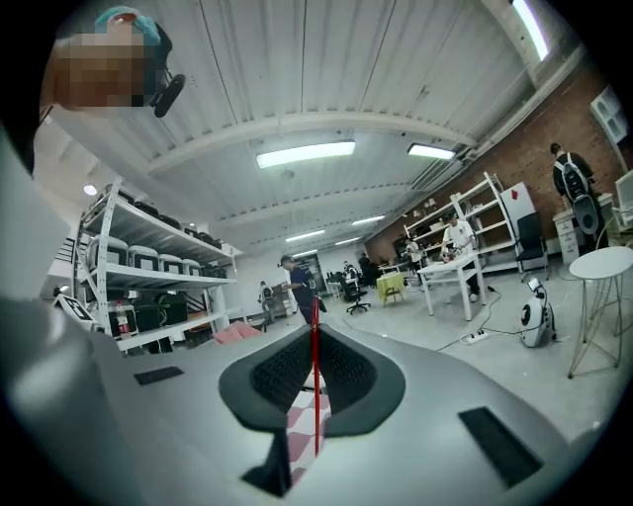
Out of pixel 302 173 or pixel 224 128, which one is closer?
pixel 224 128

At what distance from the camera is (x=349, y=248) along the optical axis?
18.682 feet

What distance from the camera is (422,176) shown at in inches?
122.33

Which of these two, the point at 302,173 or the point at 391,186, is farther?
the point at 391,186

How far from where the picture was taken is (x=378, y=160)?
2.540 meters

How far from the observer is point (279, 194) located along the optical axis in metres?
2.882

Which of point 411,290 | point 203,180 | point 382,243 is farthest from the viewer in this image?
point 382,243

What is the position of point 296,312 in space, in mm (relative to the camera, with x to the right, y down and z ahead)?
(-819, 2436, 5712)

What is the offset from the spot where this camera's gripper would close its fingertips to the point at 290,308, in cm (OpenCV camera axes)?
(-105.4, 223.0, 563.5)

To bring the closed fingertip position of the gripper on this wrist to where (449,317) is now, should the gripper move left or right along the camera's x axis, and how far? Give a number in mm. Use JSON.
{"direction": "right", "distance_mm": 1984}

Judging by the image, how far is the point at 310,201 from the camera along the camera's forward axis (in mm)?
3381

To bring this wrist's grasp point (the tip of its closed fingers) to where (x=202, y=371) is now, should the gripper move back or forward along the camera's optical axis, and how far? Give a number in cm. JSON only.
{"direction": "back", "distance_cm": 6.2}

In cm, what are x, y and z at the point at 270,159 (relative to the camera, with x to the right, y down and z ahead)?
(-53.6, -108.3, 152.9)

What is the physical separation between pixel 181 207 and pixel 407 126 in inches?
153.59

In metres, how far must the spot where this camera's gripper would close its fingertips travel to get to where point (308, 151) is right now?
1.915

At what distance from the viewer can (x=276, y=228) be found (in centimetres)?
449.4

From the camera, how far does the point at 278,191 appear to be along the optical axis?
2.789 meters

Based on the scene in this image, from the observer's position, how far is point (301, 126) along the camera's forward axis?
4.413 feet

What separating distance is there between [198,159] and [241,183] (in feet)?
2.704

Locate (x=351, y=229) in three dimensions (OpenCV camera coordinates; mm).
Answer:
(1318, -854, 5476)

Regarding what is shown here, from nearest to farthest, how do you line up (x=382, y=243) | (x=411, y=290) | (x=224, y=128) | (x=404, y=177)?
(x=224, y=128)
(x=404, y=177)
(x=411, y=290)
(x=382, y=243)

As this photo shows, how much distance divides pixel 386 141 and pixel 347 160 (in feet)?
2.472

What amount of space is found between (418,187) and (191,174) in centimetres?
515.7

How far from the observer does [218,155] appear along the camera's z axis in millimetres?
1556

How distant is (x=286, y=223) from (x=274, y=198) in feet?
4.621

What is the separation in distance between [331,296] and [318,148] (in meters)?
5.350

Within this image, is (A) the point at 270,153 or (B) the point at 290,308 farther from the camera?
(B) the point at 290,308
